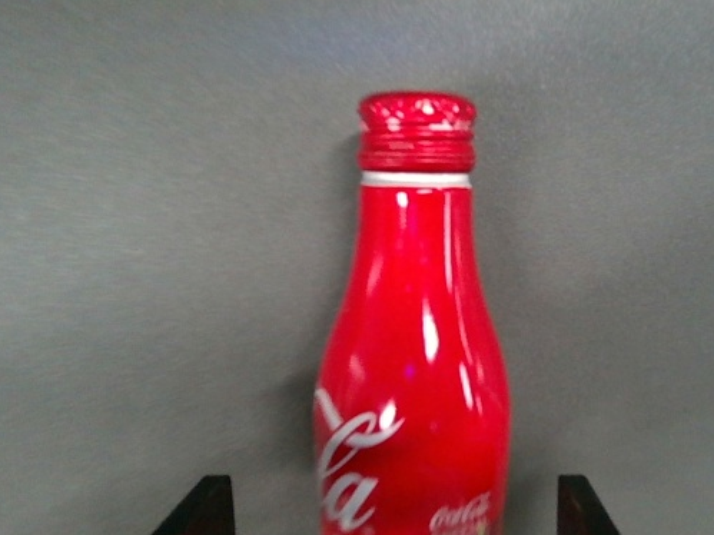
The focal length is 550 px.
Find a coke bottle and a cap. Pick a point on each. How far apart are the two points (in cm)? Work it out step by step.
Coke bottle: at (411, 426), depth ≈ 11.7 cm
Cap: at (415, 130), depth ≈ 11.7 cm
Gap across the image ≈ 6.3 cm
Depth gap = 11.7 - 11.7 = 0.0 cm
Distance = √(gap across the image² + depth gap²) = √(6.3² + 0.0²) = 6.3 cm
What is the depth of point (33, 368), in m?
0.153
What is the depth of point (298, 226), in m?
0.151
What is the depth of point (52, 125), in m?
0.139
